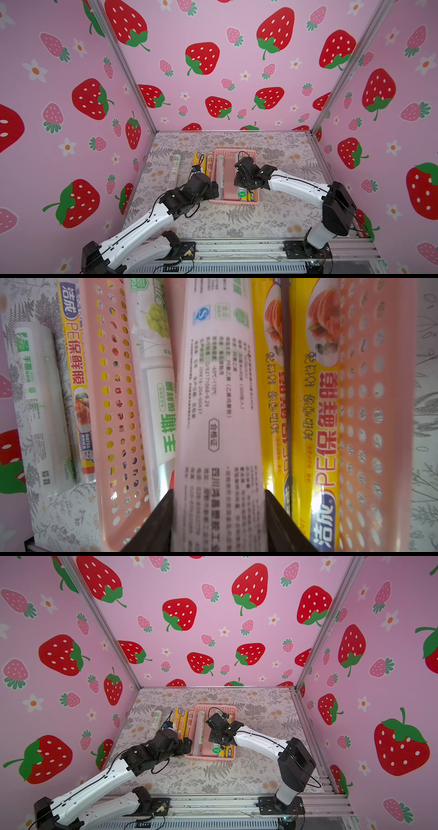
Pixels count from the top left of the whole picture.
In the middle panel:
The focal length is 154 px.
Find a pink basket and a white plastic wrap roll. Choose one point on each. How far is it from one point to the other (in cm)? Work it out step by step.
Pink basket: pixel (370, 420), depth ≈ 10.2 cm
White plastic wrap roll: pixel (218, 397), depth ≈ 8.4 cm
Offset in the image plane ≈ 10.2 cm
Depth offset = 10.2 - 8.4 = 1.8 cm
Distance = √(offset in the image plane² + depth offset²) = √(10.2² + 1.8²) = 10.4 cm
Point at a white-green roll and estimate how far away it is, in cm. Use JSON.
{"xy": [40, 401], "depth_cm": 28.2}
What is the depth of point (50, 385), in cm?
29.3
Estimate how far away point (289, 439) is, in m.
0.154
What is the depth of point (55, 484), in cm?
28.8
